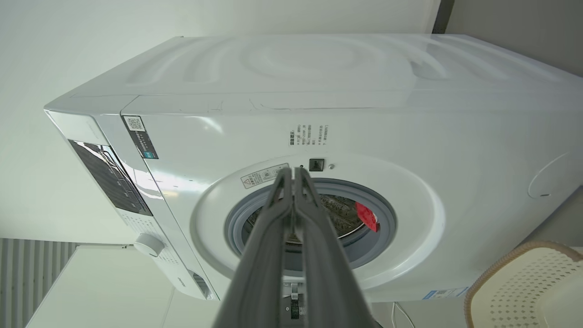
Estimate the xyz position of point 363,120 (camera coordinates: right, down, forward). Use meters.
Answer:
(0.090, -0.051, 0.272)

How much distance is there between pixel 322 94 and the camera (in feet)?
0.984

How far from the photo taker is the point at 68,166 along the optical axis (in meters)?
1.088

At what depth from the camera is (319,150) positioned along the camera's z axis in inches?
11.69

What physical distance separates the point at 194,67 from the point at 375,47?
429 millimetres

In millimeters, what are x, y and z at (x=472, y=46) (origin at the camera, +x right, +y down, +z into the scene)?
(482, -307, 569)

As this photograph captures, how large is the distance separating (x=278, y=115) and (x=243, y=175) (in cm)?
12.8

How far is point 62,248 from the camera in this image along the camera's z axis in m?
1.526

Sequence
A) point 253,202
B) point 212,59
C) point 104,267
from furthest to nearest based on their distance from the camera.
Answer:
point 104,267 > point 212,59 > point 253,202

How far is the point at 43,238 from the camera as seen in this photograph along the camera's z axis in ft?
4.578

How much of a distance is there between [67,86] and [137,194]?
0.876 metres

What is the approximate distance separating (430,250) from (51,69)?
4.512 feet

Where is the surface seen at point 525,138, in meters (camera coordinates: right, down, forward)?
(0.323, -0.033, 0.291)

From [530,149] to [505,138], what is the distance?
5.5 cm

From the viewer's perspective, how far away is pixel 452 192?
35.3cm

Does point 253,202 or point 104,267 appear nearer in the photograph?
point 253,202

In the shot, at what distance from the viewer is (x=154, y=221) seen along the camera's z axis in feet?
1.334

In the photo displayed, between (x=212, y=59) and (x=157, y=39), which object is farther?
(x=157, y=39)

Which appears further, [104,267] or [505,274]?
[104,267]

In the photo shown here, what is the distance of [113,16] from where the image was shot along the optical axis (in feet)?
2.297

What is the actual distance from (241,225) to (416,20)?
83.8 centimetres

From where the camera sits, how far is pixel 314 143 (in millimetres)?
291

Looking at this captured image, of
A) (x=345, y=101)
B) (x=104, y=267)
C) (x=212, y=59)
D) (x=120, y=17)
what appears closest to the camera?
(x=345, y=101)
